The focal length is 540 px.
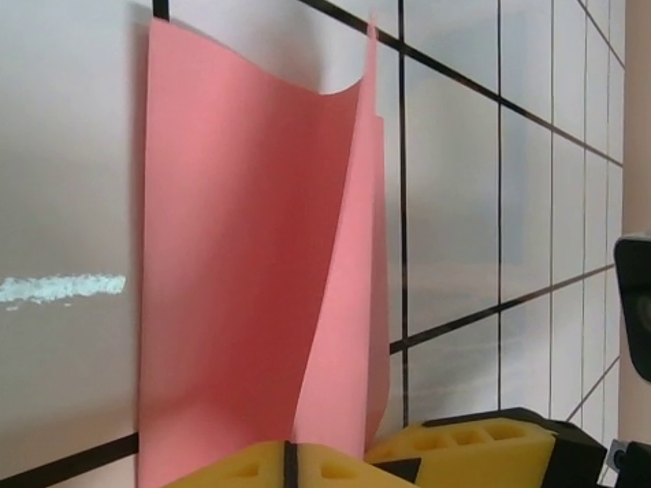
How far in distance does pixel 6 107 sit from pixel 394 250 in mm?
126

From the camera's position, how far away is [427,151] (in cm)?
20.2

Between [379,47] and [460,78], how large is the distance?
6.7cm

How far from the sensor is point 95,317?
9.2 centimetres

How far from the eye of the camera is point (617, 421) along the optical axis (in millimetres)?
599

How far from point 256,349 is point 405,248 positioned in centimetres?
7.9

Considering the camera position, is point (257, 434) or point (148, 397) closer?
point (148, 397)

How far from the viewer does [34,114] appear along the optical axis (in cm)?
8.4

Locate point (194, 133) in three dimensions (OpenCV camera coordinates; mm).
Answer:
(-27, -23, 111)

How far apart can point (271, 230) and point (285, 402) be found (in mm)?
44

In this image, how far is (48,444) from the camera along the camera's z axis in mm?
84

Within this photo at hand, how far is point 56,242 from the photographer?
0.283 ft

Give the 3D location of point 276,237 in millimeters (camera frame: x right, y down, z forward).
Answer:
(-12, -2, 132)

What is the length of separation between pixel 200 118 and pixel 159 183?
18mm

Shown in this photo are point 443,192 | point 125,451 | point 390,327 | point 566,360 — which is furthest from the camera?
point 566,360

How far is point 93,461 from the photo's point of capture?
0.298 ft

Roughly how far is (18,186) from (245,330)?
0.193 ft

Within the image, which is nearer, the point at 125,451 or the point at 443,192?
the point at 125,451

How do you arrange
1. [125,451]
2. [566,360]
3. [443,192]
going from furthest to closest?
1. [566,360]
2. [443,192]
3. [125,451]

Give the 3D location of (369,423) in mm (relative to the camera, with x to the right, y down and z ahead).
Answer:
(14, 55, 165)

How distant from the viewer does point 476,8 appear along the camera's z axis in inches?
9.59

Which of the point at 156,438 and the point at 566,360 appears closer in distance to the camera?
the point at 156,438

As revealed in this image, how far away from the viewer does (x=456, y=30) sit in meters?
0.225
